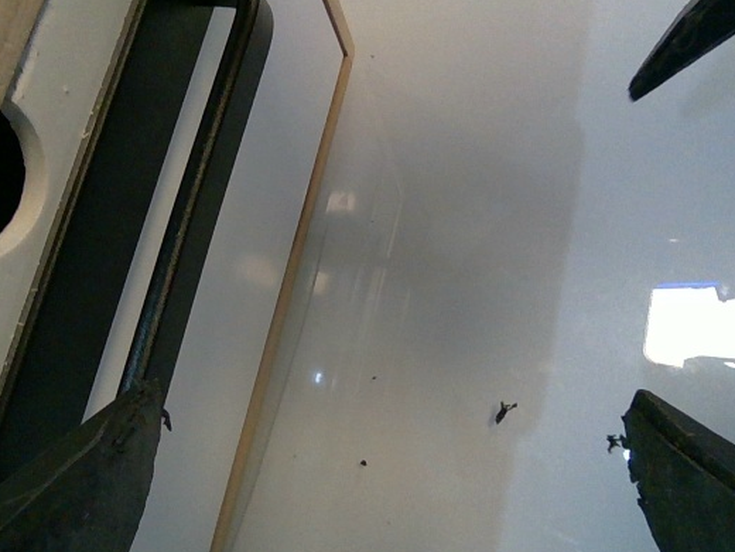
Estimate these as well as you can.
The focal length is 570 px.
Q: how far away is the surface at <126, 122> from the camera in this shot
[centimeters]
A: Approximately 15.7 centimeters.
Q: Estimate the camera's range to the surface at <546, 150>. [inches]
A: Approximately 12.5 inches.
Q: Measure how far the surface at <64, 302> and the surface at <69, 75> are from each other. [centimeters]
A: Approximately 5.9 centimeters.
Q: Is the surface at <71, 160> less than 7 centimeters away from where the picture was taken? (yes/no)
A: No.
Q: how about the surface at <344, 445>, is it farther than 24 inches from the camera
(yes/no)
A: No.
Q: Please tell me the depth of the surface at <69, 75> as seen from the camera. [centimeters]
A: Approximately 14.0 centimeters.
